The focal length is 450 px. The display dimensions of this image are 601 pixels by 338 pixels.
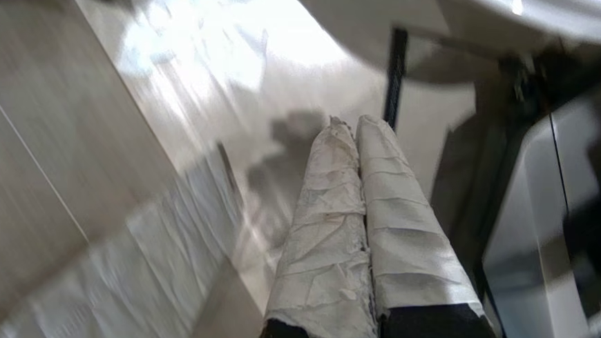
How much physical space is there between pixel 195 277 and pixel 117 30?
0.433m

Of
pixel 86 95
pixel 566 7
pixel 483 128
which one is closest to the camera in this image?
pixel 566 7

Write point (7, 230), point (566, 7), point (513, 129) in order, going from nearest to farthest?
point (566, 7) < point (7, 230) < point (513, 129)

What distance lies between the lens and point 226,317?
63.2 centimetres

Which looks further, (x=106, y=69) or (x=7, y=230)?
(x=106, y=69)

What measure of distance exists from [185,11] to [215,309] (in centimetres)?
42.1

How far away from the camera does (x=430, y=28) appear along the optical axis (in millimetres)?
624

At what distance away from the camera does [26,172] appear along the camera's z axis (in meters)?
0.407

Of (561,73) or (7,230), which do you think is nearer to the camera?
(7,230)

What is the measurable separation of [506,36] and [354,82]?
0.227 meters

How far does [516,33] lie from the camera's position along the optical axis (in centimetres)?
62.6

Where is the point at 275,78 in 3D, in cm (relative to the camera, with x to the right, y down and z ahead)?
(-3.6, -13.3, 65.7)

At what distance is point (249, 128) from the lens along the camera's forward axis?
679 mm

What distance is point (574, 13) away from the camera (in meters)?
0.223

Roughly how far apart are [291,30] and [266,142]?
0.559 feet

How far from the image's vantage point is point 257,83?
2.165 feet

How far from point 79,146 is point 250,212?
0.289m

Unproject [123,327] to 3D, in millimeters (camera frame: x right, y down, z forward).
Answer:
(-106, 96, 272)

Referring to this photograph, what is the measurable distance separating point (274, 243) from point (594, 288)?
0.445 metres

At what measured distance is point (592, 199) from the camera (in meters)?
0.429

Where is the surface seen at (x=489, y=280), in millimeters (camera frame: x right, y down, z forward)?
(198, 117, 459)

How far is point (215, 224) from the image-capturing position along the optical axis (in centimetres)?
49.9

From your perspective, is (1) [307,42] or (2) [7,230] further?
(1) [307,42]
